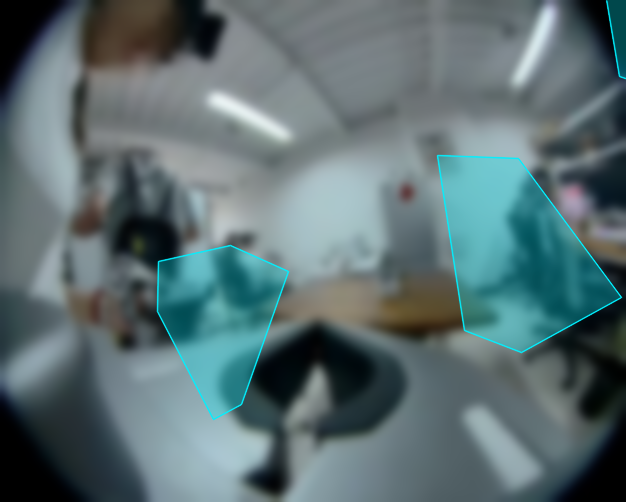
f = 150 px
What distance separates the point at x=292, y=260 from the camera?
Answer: 2.96 meters
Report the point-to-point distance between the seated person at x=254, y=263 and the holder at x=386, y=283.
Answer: 1.76 meters
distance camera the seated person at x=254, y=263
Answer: 2.02 meters
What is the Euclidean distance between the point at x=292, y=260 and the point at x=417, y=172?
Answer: 2.54 meters
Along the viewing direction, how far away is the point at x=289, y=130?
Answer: 1.69 meters
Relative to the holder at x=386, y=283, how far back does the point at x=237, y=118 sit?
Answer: 0.94 meters
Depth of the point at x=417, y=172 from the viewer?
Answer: 1.66 meters
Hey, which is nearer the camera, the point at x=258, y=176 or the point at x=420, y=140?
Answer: the point at x=420, y=140
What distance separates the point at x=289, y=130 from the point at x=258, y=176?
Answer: 1.85 meters
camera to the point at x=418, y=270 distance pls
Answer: 1.42 meters
